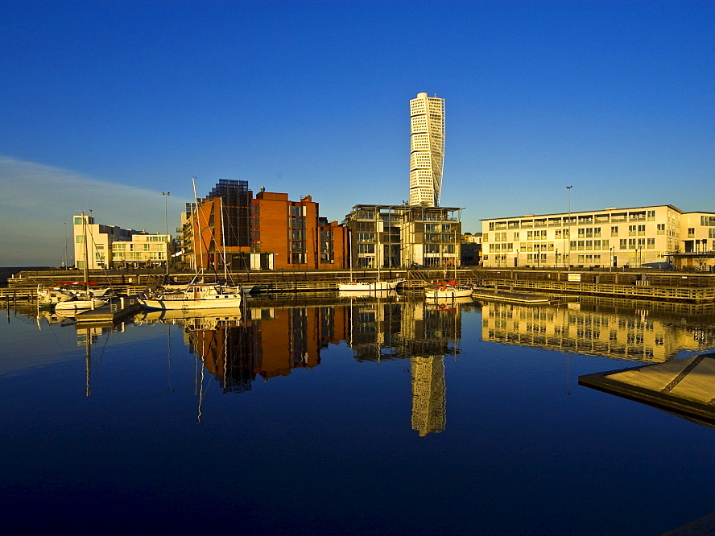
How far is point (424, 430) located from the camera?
19232 millimetres

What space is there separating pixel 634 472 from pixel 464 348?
23292 mm

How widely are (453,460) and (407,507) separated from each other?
3.69m

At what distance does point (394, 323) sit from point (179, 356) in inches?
1019

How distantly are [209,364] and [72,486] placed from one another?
1793cm

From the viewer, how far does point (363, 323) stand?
53.2 meters

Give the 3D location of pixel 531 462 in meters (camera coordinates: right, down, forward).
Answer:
(6.30, 7.04, 16.12)

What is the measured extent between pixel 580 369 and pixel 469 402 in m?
11.2

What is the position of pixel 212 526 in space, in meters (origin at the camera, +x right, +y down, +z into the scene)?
(-3.98, 7.14, 12.38)

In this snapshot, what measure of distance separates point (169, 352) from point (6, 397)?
13.0 meters

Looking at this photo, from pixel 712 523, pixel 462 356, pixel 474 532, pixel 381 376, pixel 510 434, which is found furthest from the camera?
pixel 462 356

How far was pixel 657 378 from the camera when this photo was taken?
21.6 metres

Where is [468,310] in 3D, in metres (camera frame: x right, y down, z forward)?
(16.54, 6.38, 66.78)

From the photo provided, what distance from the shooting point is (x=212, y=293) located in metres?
67.1

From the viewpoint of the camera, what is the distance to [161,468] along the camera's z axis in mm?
15877

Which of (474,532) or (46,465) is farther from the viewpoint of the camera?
(46,465)

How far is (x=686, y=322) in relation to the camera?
164 ft

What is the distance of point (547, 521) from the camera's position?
1247 centimetres

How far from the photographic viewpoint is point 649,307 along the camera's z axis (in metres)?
65.4

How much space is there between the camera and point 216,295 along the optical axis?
219ft

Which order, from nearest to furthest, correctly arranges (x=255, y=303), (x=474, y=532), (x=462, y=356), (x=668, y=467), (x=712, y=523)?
(x=712, y=523), (x=474, y=532), (x=668, y=467), (x=462, y=356), (x=255, y=303)

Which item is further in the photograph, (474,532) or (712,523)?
(474,532)

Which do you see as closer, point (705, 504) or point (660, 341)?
point (705, 504)
